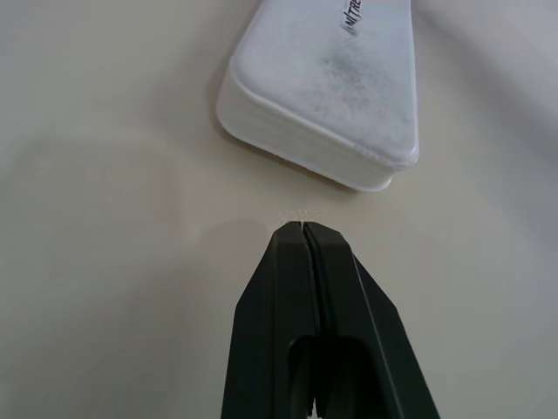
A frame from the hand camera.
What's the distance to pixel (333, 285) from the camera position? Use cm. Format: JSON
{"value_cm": 6.3}
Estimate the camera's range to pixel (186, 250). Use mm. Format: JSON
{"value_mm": 113}
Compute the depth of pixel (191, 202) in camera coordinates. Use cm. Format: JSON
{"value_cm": 12.4}
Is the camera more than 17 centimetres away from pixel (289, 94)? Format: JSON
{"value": false}
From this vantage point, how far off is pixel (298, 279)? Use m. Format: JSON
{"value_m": 0.065}
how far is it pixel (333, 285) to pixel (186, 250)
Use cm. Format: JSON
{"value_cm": 6.4}
